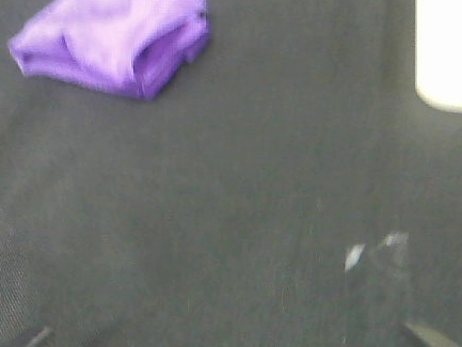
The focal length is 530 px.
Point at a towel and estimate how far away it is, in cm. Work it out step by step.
Position in the image: (115, 36)
Edges: (9, 44), (206, 44)
Size in pixels = 206 - 9 = 197 px
Actual size ≈ 19.5 cm
Depth = focal length · actual size / size in pixels = 530 · 19.5 / 197 = 52.5 cm
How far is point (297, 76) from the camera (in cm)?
52.5
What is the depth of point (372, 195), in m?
0.434
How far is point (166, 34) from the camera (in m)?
0.522
